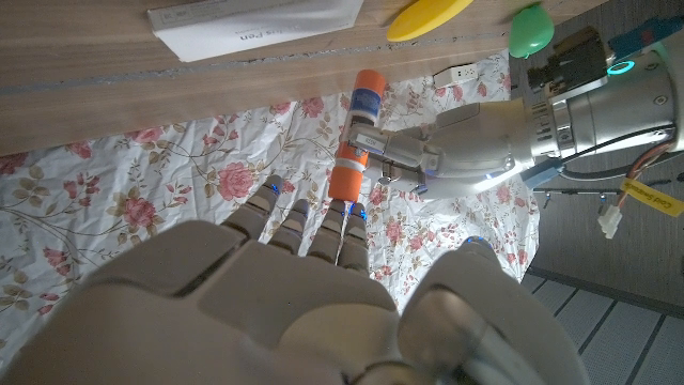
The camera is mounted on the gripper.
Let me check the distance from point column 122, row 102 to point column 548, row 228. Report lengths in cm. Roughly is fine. 240 cm.
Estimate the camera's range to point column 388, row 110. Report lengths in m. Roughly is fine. 0.72 m.
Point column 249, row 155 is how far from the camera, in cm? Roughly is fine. 58 cm.
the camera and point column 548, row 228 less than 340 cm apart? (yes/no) Yes.
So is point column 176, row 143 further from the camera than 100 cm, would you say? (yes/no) No.
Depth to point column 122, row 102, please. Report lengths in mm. 334 mm.
